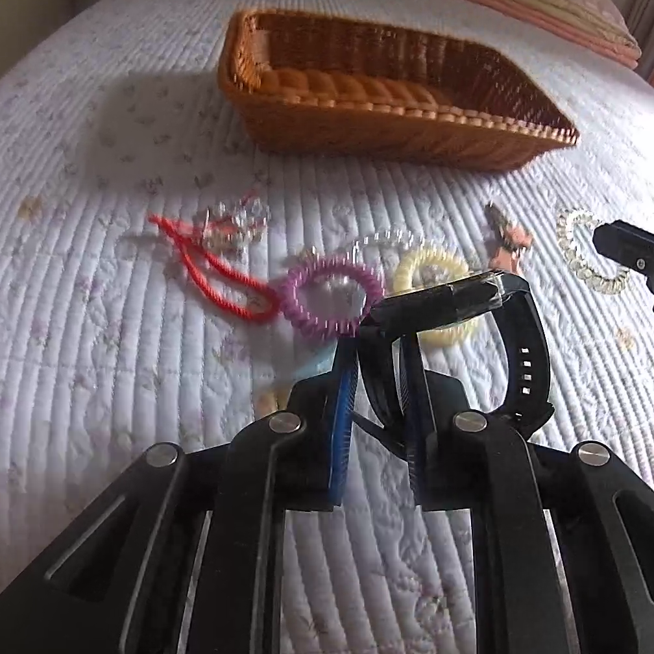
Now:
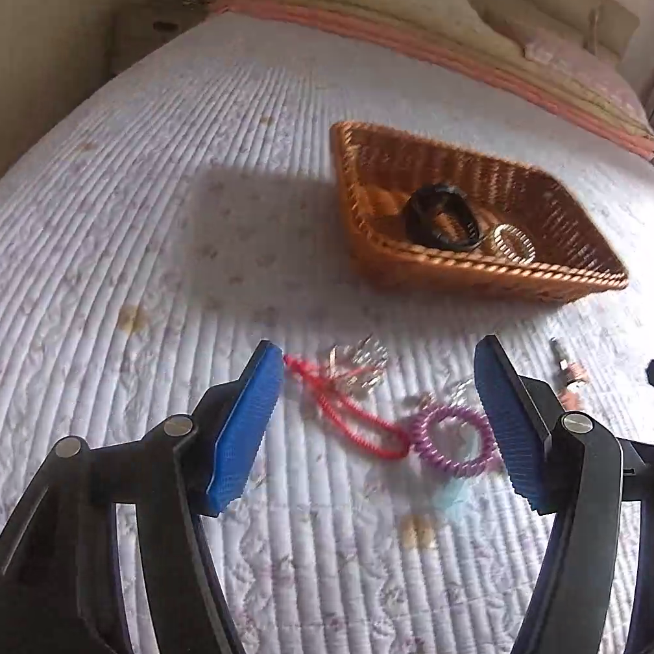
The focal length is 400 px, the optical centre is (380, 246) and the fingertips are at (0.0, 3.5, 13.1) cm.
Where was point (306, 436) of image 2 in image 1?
[166, 296]
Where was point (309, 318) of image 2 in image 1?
[193, 185]
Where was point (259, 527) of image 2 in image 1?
[103, 394]
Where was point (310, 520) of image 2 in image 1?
[155, 386]
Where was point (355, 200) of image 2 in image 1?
[241, 64]
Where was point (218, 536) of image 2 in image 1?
[67, 403]
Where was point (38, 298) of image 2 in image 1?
out of view
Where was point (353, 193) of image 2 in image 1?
[242, 59]
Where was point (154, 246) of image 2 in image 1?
[61, 147]
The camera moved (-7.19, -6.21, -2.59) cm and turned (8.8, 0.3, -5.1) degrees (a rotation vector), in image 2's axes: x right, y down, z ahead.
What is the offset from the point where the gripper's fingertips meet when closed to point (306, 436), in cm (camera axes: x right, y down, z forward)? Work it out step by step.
Same point in image 1: (166, 296)
Lens distortion: too large to triangulate
Depth by eye ≈ 20.2 cm
Right of the camera ≈ -4.1 cm
Down from the camera ≈ 10.5 cm
Offset = (right, down, depth) - fingertips = (-4.1, 10.5, 20.2) - (0.0, 3.5, 13.1) = (-4.1, 7.0, 7.1) cm
Between the fingers? no
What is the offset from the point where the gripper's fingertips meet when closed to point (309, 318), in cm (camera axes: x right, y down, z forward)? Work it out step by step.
Same point in image 1: (193, 185)
Lens distortion: too large to triangulate
Depth by eye ≈ 26.5 cm
Right of the camera ≈ -4.8 cm
Down from the camera ≈ 4.9 cm
Offset = (right, down, depth) - fingertips = (-4.8, 4.9, 26.5) - (0.0, 3.5, 13.1) = (-4.8, 1.4, 13.4) cm
Between the fingers? no
